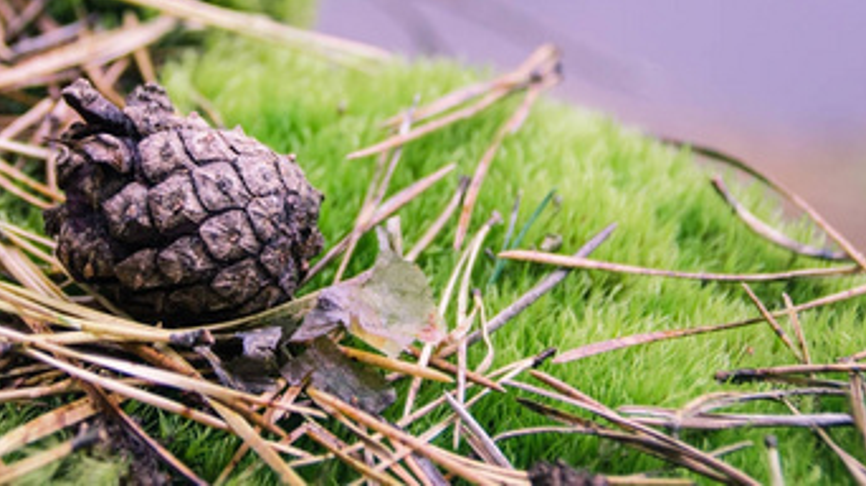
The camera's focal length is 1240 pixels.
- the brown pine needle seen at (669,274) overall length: 55 millimetres
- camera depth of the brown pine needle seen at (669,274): 187 millimetres
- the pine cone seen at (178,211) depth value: 167 millimetres
